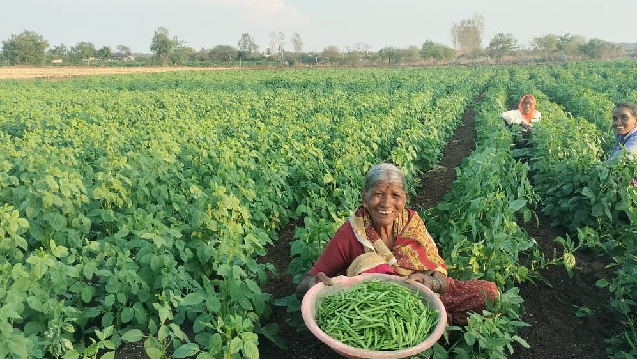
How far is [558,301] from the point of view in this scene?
3.58 metres

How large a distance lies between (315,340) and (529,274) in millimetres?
2133

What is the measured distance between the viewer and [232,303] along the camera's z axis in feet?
10.2

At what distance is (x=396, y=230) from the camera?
2.92 m

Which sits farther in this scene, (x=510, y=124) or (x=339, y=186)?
(x=510, y=124)

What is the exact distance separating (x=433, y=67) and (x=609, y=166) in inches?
1795

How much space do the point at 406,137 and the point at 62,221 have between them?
17.5ft

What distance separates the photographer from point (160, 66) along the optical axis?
221ft

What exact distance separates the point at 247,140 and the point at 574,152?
16.5 feet

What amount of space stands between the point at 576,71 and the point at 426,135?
26.2m

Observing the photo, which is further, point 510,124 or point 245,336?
point 510,124

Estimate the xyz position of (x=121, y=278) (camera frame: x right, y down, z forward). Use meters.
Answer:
(-1.34, 0.68, 2.89)

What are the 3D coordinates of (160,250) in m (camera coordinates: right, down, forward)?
(-1.24, 0.55, 3.31)

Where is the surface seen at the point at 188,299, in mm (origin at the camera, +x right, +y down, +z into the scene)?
(-740, 685, 2419)

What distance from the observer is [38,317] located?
285 centimetres

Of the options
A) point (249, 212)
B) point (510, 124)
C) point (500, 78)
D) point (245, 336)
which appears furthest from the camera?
point (500, 78)

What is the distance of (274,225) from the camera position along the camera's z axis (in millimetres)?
5025

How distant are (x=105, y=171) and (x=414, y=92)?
43.6ft

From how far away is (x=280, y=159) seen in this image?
5771 mm

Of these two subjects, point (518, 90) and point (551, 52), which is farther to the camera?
point (551, 52)

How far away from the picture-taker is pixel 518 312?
10.7 ft

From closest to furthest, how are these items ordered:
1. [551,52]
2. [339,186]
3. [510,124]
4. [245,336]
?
1. [245,336]
2. [339,186]
3. [510,124]
4. [551,52]

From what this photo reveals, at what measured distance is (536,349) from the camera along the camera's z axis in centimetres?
301
